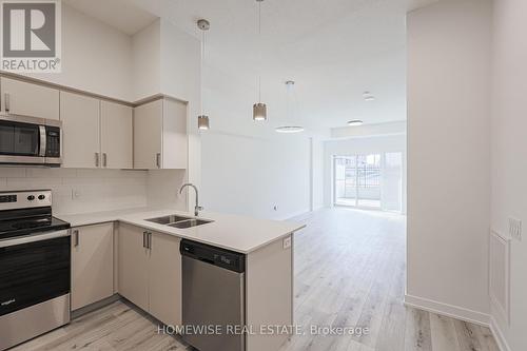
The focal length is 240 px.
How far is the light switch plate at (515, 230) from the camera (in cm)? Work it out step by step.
Edges: (515, 218), (515, 239)
Physical span ~ 14.7 cm
Apparent span = 239 - 218 = 21 px
Distance from the camera = focal length * physical span / apparent span = 240 * 14.7 / 21 = 168.0 cm
